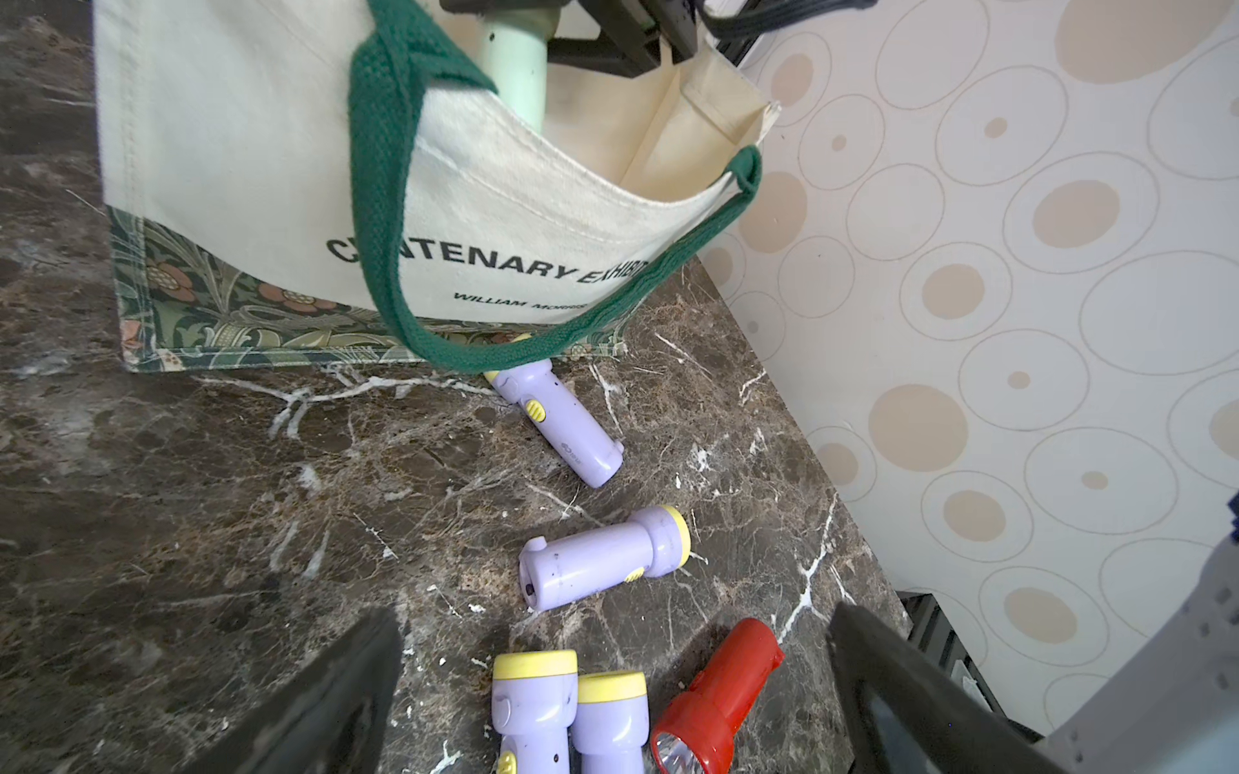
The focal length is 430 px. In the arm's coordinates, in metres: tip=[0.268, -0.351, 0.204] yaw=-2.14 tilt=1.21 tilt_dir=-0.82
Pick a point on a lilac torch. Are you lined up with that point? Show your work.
Lilac torch: at (570, 568)
Where the gripper would land, going straight down: (405, 700)
Gap right in the image ≈ 0.070 m
Gap up in the image ≈ 0.063 m
Image right, in the arm's axes = (cos(yaw), sin(yaw)) = (cos(-2.14), sin(-2.14)) = (-0.539, -0.842)
Image up, in the arm's axes = (-sin(yaw), cos(yaw)) = (0.842, -0.539)
Move = gap right × image right + gap up × image up = 0.070 × (-0.539, -0.842) + 0.063 × (0.842, -0.539) = (0.015, -0.093) m
Goal = tip + move = (0.268, -0.351) + (0.015, -0.093) = (0.283, -0.444) m
Distance to move = √(0.015² + (-0.093)²) = 0.094 m
Lined up (within 0.02 m)? 0.094 ≥ 0.02, so no
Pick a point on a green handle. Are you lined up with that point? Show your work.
Green handle: at (406, 57)
Where the gripper would land, going straight down: (405, 700)
Gap right in the image ≈ -0.081 m
Gap up in the image ≈ 0.110 m
Image right, in the arm's axes = (cos(yaw), sin(yaw)) = (cos(-2.14), sin(-2.14)) = (-0.539, -0.842)
Image up, in the arm's axes = (-sin(yaw), cos(yaw)) = (0.842, -0.539)
Move = gap right × image right + gap up × image up = -0.081 × (-0.539, -0.842) + 0.110 × (0.842, -0.539) = (0.136, 0.009) m
Goal = tip + move = (0.268, -0.351) + (0.136, 0.009) = (0.404, -0.342) m
Distance to move = √(0.136² + 0.009²) = 0.136 m
Lined up (within 0.02 m)? 0.136 ≥ 0.02, so no
